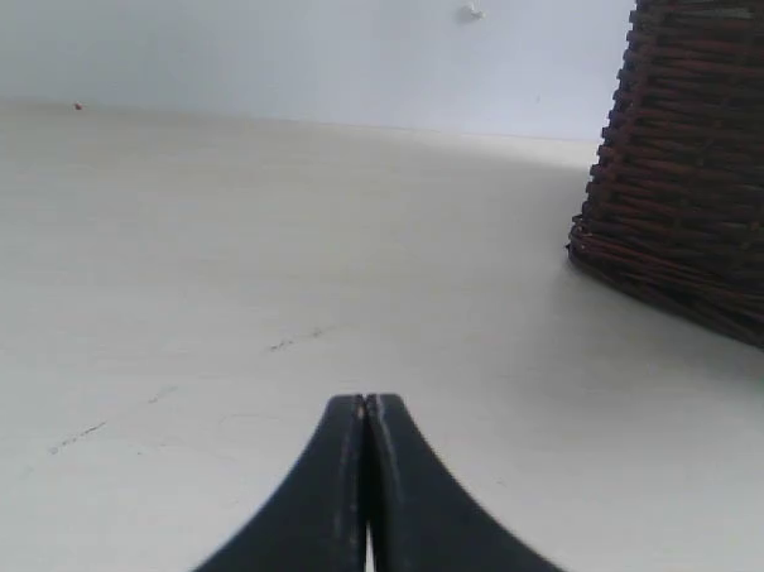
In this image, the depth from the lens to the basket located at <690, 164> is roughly 42.0 centimeters.
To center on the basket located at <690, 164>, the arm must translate right.
